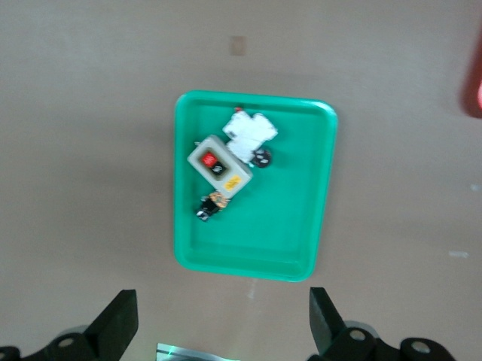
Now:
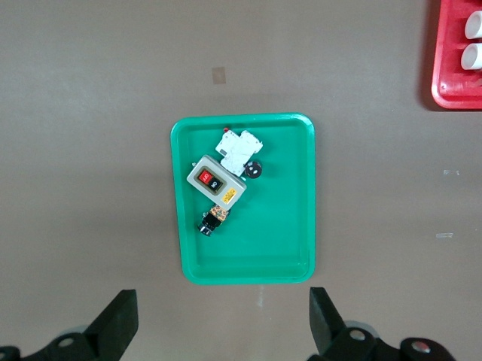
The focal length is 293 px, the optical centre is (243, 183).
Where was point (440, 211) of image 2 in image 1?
[458, 228]
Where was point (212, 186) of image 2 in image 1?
[215, 171]
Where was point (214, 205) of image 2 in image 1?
[214, 191]
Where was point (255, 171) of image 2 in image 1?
[264, 161]
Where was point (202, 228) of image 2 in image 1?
[200, 212]
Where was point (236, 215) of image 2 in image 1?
[237, 203]
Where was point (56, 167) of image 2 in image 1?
[50, 126]
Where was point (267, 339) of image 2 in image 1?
[253, 331]
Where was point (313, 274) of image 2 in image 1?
[311, 275]
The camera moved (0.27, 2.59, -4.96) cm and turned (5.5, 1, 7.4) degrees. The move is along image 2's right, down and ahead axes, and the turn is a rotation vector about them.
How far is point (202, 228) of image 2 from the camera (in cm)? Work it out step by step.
In image 1: (200, 212)
Lens distortion: small
Corrected for the turn = (200, 212) rotated by (-5.5, -1, -7.4) degrees = (200, 247)
Disparity in y = 247 - 228 = 19 px
Pixels from centre = 247 - 183 = 64 px
Depth = (focal length * move down - pixels from centre * move ahead) / disparity = (293 * 2.59 - 64 * (-4.96)) / 19 = (758.87 - (-317.44)) / 19 = 1076.31 / 19 = 56.6 cm
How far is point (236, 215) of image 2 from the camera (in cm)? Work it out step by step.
In image 1: (237, 203)
Lens distortion: small
Corrected for the turn = (237, 203) rotated by (-5.5, -1, -7.4) degrees = (236, 232)
Disparity in y = 232 - 215 = 17 px
Pixels from centre = 232 - 183 = 49 px
Depth = (focal length * move down - pixels from centre * move ahead) / disparity = (293 * 2.59 - 49 * (-4.96)) / 17 = (758.87 - (-243.04)) / 17 = 1001.91 / 17 = 58.9 cm
